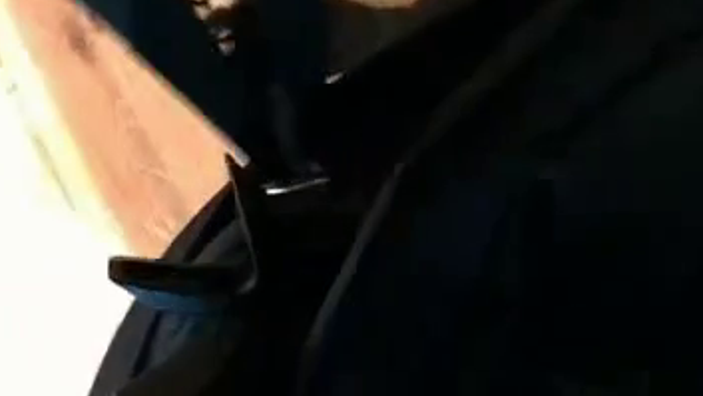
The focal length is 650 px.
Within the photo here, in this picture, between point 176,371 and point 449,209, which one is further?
point 449,209

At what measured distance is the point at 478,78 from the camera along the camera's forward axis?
0.104m

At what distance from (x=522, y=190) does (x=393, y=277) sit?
1.00 inches

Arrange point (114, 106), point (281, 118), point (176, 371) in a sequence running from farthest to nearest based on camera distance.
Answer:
point (114, 106), point (281, 118), point (176, 371)

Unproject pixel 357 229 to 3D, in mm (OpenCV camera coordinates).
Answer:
(1, 5, 104)

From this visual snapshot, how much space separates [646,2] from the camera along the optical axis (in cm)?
10.4

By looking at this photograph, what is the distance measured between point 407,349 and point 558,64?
0.052 meters

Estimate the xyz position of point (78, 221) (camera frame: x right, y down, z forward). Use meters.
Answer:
(-0.103, 0.009, 0.240)

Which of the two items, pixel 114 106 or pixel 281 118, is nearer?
pixel 281 118

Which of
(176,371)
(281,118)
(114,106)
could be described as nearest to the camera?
(176,371)

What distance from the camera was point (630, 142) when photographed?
105 millimetres

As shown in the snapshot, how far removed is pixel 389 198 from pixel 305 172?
16 mm

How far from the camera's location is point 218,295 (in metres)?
0.105

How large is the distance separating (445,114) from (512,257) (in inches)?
1.02

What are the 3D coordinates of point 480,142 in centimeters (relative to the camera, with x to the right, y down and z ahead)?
(2.1, -0.9, 10.5)

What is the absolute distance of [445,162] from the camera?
0.340ft

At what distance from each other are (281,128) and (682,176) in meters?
0.064

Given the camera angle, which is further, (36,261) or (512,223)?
(36,261)

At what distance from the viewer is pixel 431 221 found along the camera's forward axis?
104mm

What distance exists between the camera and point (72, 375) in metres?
0.242

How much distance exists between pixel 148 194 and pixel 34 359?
0.293 feet

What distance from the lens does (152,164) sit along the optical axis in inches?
8.88

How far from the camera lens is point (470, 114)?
104 mm
